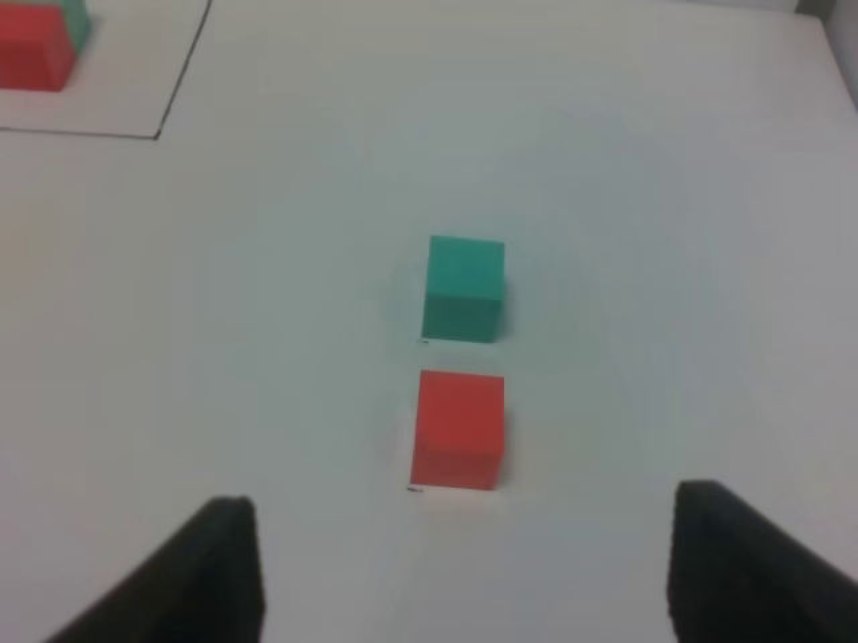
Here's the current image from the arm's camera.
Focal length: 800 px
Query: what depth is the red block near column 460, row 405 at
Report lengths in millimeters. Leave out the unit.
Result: 373
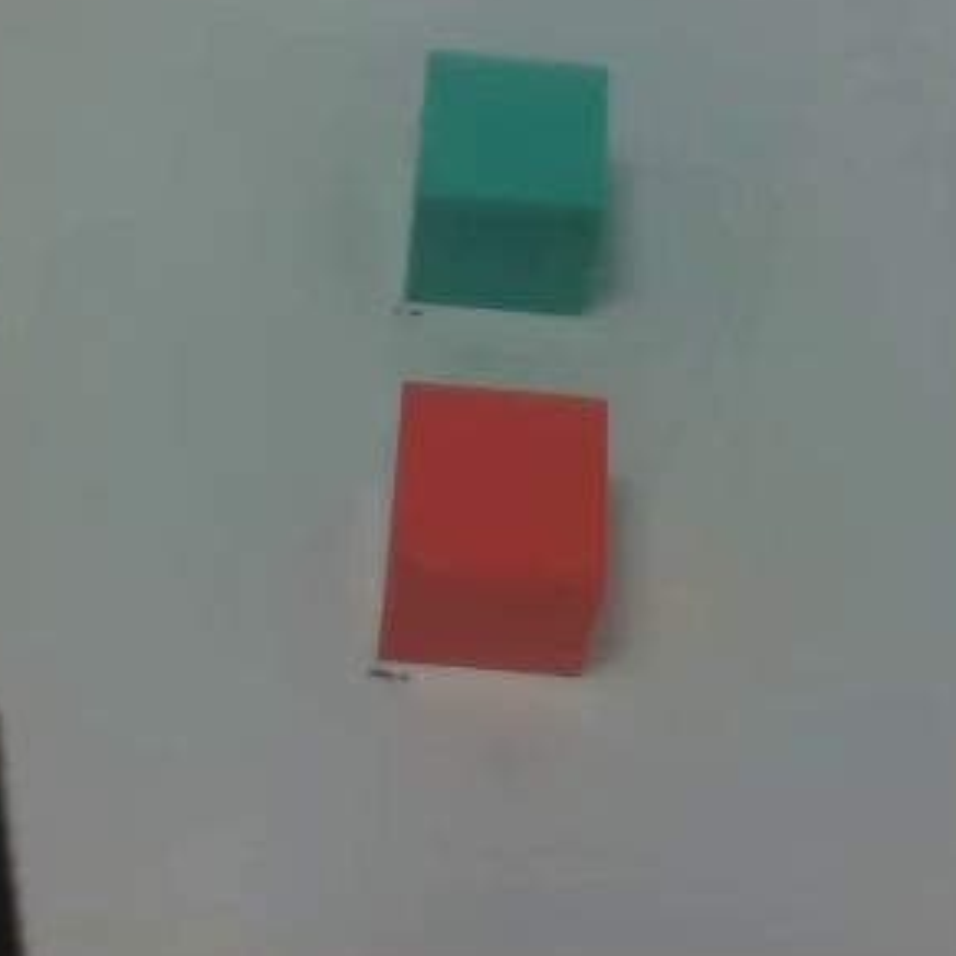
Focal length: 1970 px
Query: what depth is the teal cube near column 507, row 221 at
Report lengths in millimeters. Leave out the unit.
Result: 417
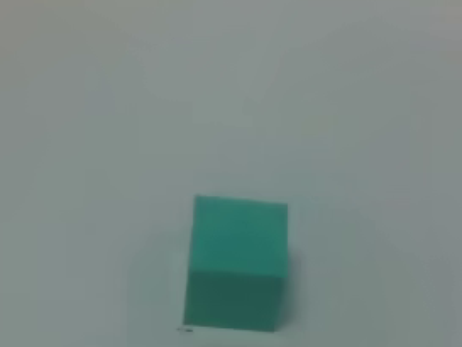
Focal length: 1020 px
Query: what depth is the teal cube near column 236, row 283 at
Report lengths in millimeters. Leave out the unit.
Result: 417
